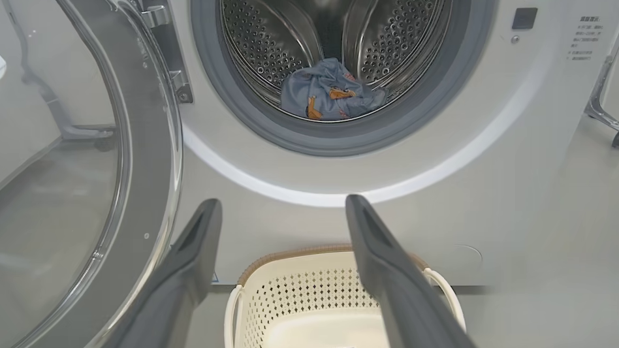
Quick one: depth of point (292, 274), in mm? That's 551 mm.
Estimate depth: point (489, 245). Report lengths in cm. I'd say 56.4 cm.
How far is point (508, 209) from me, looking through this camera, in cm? Roughly 51.0 cm.
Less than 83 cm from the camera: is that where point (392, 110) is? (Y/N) Y
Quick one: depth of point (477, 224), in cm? Somewhere near 53.3 cm.
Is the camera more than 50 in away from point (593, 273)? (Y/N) N
